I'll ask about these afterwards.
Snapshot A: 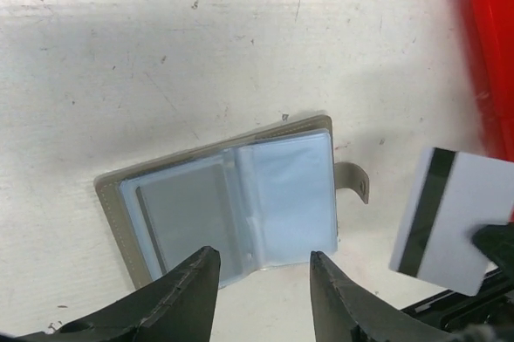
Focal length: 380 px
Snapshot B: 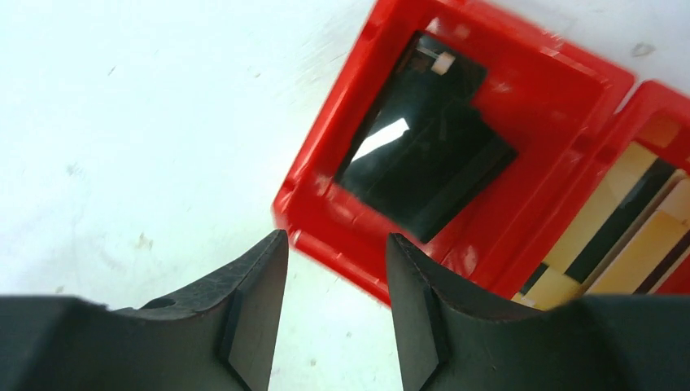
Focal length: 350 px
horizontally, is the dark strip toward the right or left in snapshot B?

right

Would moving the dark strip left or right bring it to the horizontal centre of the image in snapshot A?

left

